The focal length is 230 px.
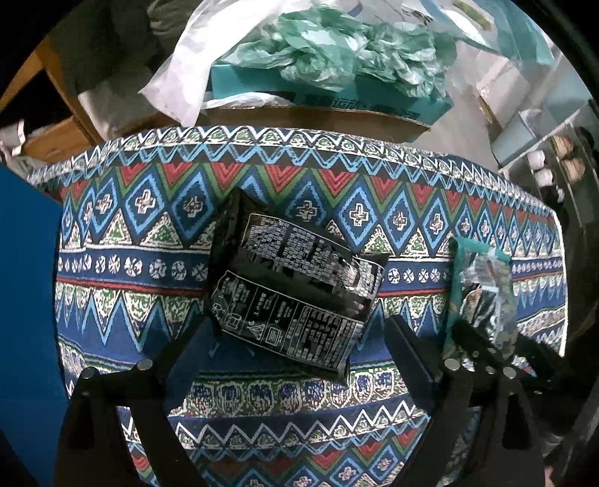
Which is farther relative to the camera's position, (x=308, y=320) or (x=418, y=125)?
(x=418, y=125)

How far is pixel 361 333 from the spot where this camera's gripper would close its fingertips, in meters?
0.050

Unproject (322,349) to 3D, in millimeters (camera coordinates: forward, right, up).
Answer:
(117, 14, -53)

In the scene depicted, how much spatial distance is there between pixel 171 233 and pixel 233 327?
6.9cm

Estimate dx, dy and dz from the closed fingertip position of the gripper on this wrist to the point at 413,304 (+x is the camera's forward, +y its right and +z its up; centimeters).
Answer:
(2.4, 8.7, -0.5)

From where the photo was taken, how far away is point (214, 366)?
119mm

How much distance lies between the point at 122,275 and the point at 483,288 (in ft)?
0.853

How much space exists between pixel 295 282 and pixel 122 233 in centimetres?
11.2

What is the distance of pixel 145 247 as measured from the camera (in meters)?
0.118

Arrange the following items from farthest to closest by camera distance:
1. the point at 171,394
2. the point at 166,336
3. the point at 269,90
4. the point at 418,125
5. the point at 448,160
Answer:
the point at 418,125 → the point at 269,90 → the point at 448,160 → the point at 166,336 → the point at 171,394

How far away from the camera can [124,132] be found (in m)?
0.405

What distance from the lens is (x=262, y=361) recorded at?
128 millimetres

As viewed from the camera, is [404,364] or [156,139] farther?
[156,139]

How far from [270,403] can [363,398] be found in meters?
0.065

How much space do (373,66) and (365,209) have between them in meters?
0.177

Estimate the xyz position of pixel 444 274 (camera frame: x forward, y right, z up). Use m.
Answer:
(0.162, 0.122, -0.018)

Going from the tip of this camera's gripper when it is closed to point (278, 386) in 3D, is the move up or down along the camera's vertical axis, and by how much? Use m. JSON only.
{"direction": "down", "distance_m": 0.049}

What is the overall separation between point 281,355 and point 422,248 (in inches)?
5.05

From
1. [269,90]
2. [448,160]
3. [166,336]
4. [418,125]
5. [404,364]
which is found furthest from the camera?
[418,125]

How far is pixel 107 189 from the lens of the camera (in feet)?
0.379

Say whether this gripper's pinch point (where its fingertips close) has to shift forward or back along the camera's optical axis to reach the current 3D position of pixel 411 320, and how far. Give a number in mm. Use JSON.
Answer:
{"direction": "forward", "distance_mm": 22}

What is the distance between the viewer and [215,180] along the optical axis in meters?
0.134

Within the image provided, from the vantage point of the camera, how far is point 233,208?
120 mm

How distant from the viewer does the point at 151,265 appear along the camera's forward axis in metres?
0.118

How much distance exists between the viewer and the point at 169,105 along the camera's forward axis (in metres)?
0.214

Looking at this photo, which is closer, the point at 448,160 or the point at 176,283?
the point at 176,283

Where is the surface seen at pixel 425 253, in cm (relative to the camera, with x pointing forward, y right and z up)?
(16.0, 9.9, 0.0)
